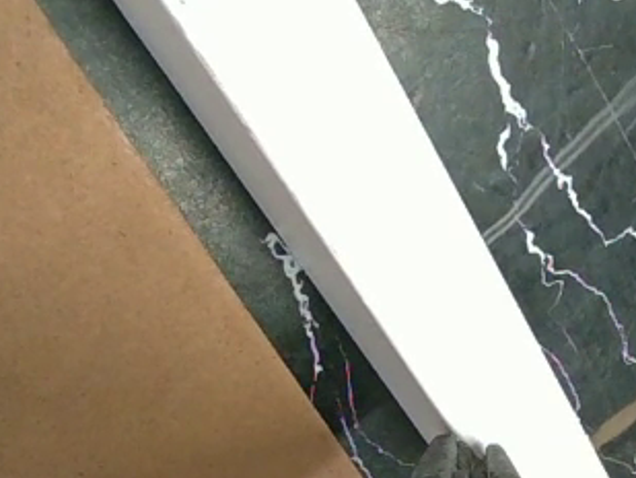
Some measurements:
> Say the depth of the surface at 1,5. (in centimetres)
Roughly 12.1 cm.
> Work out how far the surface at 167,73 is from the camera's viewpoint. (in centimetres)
It's roughly 13.1 cm from the lens.
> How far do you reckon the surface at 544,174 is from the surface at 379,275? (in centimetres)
I'd say 5.4 cm.
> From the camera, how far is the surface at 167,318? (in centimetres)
14.1 cm from the camera.
